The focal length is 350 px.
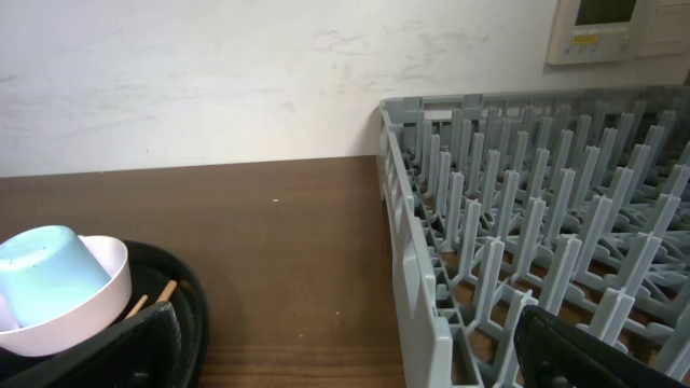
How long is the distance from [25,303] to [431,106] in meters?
0.577

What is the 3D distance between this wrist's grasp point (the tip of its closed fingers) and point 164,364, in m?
0.046

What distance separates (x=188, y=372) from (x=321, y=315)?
117mm

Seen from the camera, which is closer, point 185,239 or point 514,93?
point 185,239

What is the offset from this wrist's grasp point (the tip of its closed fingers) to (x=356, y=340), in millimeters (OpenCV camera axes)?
(12, 90, 200)

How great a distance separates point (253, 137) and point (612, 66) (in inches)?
24.86

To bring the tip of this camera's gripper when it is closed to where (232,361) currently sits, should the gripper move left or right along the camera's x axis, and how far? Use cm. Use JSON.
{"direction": "left", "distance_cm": 8.9}

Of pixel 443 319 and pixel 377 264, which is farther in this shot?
pixel 377 264

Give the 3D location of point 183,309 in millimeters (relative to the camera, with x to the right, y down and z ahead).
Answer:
(-144, 107, 317)

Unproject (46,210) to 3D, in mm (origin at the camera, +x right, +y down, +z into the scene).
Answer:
(-453, 28, 531)

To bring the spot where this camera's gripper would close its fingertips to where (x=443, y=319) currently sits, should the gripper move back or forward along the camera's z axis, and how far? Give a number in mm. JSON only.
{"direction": "forward", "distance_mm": 85}

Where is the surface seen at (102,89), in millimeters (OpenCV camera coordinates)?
(-402, -173, 583)

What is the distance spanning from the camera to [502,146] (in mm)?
551

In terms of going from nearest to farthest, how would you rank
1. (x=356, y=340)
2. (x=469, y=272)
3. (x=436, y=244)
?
(x=356, y=340)
(x=469, y=272)
(x=436, y=244)

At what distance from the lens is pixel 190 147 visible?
63.3 cm

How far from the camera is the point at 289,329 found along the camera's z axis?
30.9 centimetres

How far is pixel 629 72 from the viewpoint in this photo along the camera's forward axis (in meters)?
0.596

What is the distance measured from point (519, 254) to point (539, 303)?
5.5 cm

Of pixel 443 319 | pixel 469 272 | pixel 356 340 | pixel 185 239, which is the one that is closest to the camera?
pixel 443 319

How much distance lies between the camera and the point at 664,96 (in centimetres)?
56.5

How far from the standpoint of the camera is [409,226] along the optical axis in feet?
0.869

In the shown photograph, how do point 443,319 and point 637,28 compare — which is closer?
point 443,319

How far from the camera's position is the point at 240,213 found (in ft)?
1.610

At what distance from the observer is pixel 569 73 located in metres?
0.594

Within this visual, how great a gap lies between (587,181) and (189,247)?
0.477 m

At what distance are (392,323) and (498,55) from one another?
486 millimetres

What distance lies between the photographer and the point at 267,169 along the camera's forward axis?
615 millimetres
